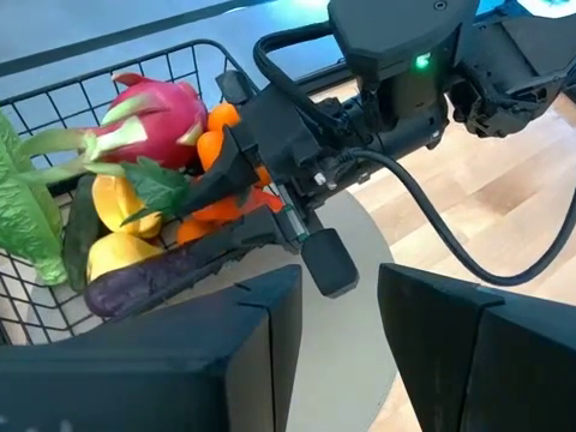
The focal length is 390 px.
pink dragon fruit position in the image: (x=155, y=120)
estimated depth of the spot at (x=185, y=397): 3.8 centimeters
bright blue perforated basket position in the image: not in view
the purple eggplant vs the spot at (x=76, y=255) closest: the purple eggplant
